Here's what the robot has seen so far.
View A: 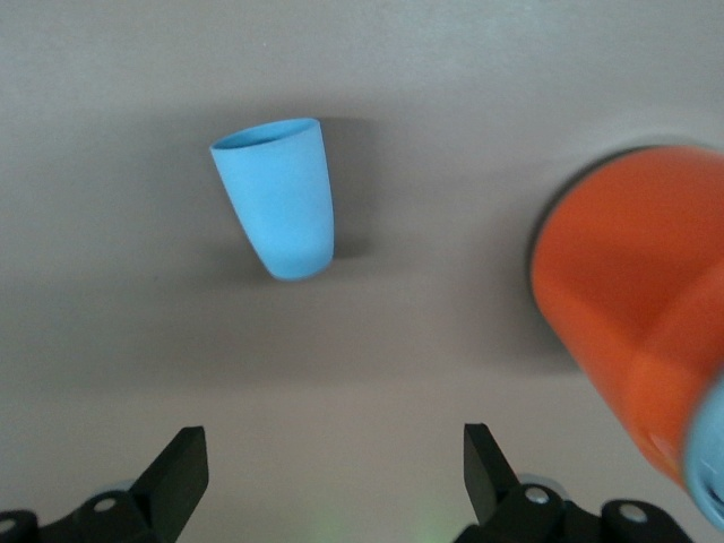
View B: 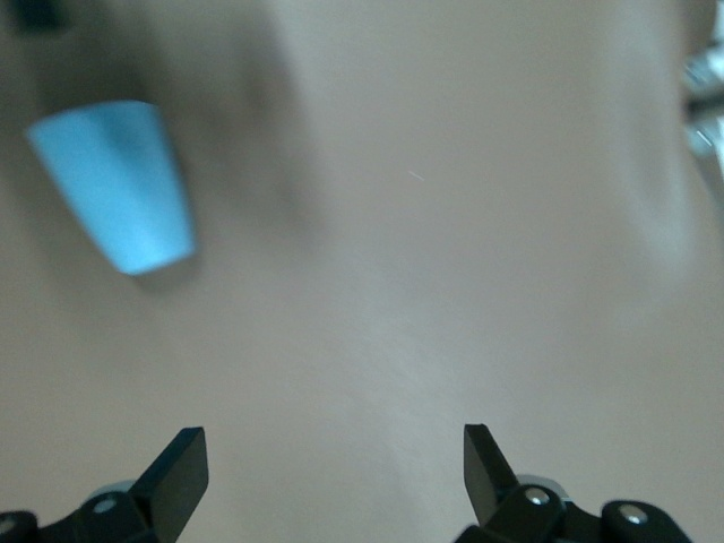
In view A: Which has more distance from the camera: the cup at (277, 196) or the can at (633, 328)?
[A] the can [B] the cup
[B] the cup
